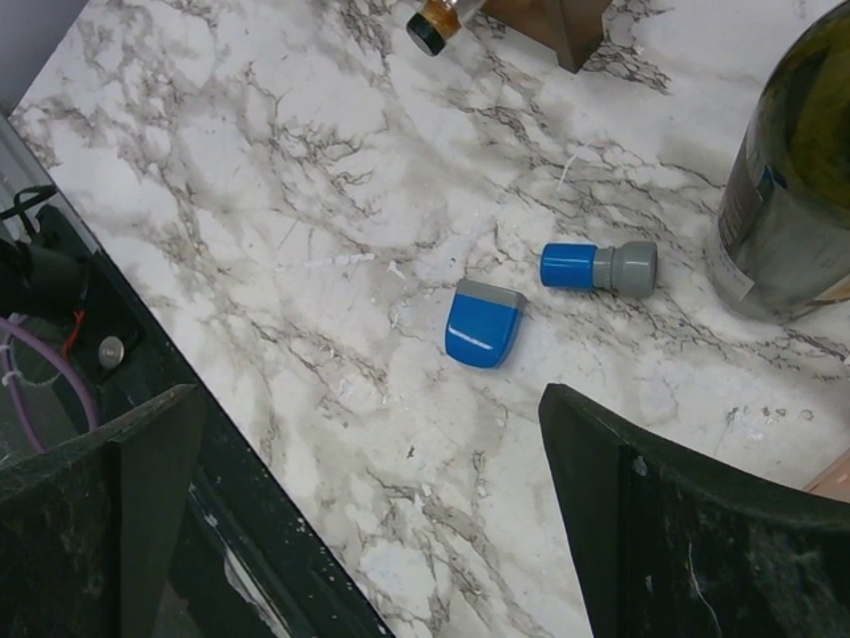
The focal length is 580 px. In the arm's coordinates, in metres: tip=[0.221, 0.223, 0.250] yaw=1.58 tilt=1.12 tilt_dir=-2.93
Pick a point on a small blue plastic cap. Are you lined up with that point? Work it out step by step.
Small blue plastic cap: at (567, 258)
Spot straight below the gripper: (531, 421)
Offset right in the image: about 0.032 m
Offset up in the image: about 0.095 m
Image right, in the arm's axes = (cos(yaw), sin(yaw)) = (cos(1.58), sin(1.58)) = (-0.009, 1.000)
Image up, in the arm's axes = (-sin(yaw), cos(yaw)) = (-1.000, -0.009)
Move = offset right * image right + offset up * image up = 0.032 * (-0.009, 1.000) + 0.095 * (-1.000, -0.009) = (-0.095, 0.031) m
Goal = tip + move = (0.221, 0.223) + (-0.095, 0.031) = (0.126, 0.254) m
Length of the move = sqrt((-0.095)^2 + 0.031^2) = 0.100 m
Lined up (within 0.02 m)? 0.100 >= 0.02, so no
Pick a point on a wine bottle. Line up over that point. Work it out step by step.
Wine bottle: at (838, 198)
Spot straight below the gripper: (531, 421)
Offset right in the image: about 0.123 m
Offset up in the image: about 0.056 m
Image right, in the arm's axes = (cos(yaw), sin(yaw)) = (cos(1.58), sin(1.58)) = (-0.009, 1.000)
Image up, in the arm's axes = (-sin(yaw), cos(yaw)) = (-1.000, -0.009)
Move = offset right * image right + offset up * image up = 0.123 * (-0.009, 1.000) + 0.056 * (-1.000, -0.009) = (-0.057, 0.122) m
Goal = tip + move = (0.221, 0.223) + (-0.057, 0.122) = (0.164, 0.345) m
Length of the move = sqrt((-0.057)^2 + 0.122^2) = 0.135 m
Already lined up (within 0.02 m)? 0.135 >= 0.02, so no
